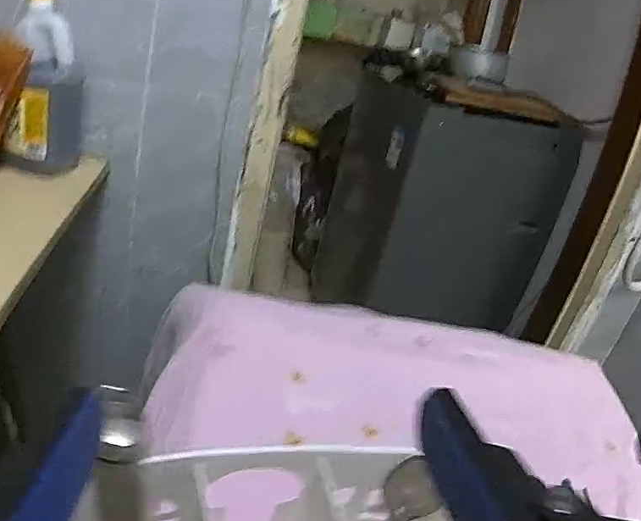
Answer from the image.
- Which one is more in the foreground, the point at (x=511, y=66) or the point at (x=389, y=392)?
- the point at (x=389, y=392)
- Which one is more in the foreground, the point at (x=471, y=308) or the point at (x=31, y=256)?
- the point at (x=31, y=256)
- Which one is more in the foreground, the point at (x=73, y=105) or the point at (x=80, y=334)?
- the point at (x=73, y=105)
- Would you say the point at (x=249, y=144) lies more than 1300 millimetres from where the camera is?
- no
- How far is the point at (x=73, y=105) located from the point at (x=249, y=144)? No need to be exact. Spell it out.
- two hundred sixty-six millimetres
